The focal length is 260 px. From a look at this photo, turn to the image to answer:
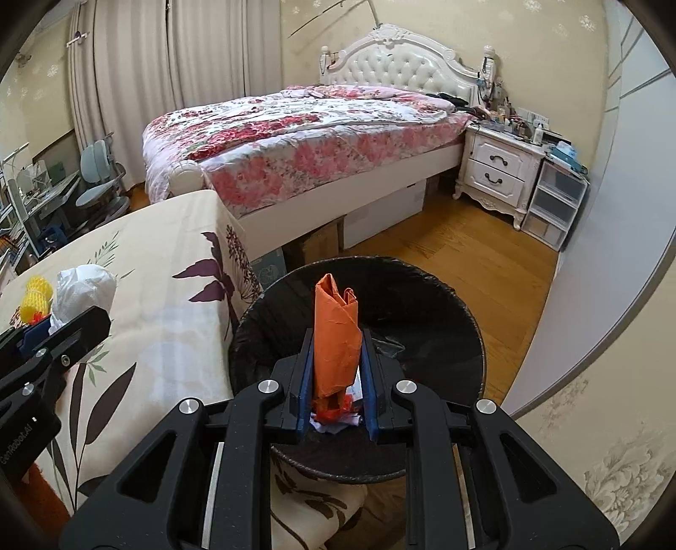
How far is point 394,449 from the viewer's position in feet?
0.664

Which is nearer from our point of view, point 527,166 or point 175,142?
point 175,142

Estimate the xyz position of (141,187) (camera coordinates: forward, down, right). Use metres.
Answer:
(2.136, -0.936, -2.161)

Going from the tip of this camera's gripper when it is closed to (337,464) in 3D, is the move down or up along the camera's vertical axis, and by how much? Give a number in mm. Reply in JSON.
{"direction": "down", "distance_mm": 128}

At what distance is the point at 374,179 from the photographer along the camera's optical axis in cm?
104.2

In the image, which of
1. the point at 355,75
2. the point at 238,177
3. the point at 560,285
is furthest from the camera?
the point at 355,75

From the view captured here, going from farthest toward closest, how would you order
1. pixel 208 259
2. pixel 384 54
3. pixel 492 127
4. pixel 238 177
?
1. pixel 384 54
2. pixel 492 127
3. pixel 238 177
4. pixel 208 259

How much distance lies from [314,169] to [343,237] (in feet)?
1.395

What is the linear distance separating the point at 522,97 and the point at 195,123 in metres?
2.107

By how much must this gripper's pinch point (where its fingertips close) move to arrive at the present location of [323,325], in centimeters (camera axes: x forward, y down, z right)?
(-2.6, -1.5, -0.7)

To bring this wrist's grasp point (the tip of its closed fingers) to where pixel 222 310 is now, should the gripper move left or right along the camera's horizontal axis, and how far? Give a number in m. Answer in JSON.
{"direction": "left", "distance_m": 0.108}

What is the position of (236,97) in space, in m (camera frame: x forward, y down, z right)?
(2.300, -1.990, -1.160)

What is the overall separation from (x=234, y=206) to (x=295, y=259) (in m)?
0.418

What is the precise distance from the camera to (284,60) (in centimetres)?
236.7

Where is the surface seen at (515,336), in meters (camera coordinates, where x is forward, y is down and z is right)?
(0.852, 0.254, 0.707)

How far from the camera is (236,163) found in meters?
0.613

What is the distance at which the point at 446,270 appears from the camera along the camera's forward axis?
3.752 ft

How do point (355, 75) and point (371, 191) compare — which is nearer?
point (371, 191)

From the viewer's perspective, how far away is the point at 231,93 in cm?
223.2

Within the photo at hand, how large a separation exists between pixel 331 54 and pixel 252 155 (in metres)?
2.536

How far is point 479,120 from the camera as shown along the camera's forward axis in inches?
51.97

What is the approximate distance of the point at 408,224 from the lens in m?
1.412

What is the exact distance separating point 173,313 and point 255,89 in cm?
320.8

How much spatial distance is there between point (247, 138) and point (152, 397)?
0.707 m

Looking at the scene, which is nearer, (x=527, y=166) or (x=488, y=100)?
(x=527, y=166)

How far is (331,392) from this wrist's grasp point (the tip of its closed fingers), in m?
0.037

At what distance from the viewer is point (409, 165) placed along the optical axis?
1158 millimetres
